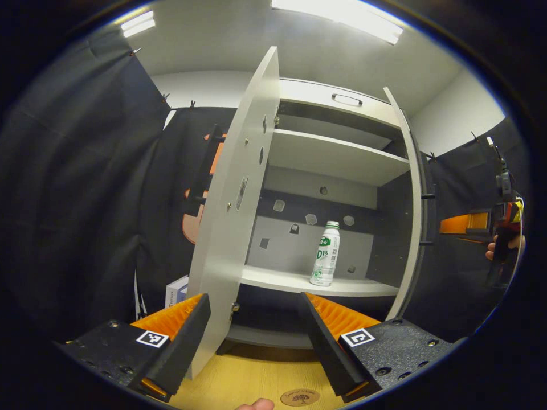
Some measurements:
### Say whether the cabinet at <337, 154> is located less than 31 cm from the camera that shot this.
No

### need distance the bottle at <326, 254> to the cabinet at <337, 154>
36 cm

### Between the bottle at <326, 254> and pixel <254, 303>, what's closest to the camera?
The bottle at <326, 254>

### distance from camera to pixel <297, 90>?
54 cm

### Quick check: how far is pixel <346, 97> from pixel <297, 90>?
19 cm

